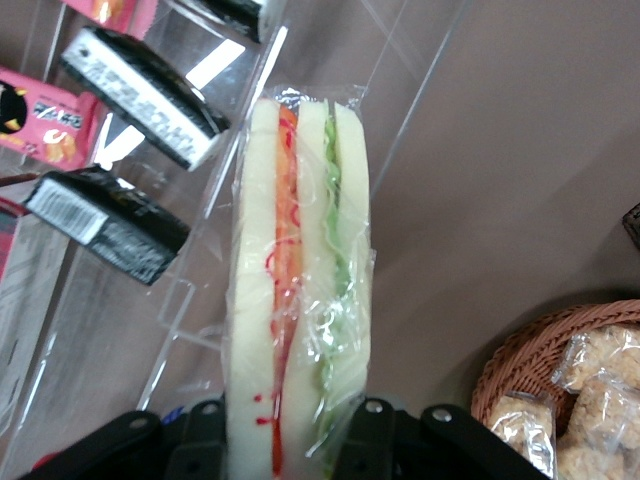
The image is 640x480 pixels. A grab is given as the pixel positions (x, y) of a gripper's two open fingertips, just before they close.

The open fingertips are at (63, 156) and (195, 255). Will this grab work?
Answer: Yes

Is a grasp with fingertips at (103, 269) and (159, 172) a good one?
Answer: Yes

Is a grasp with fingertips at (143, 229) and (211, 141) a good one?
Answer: No

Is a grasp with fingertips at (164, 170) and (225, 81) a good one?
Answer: Yes

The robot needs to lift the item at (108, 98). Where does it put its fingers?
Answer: [[133, 141], [197, 62]]

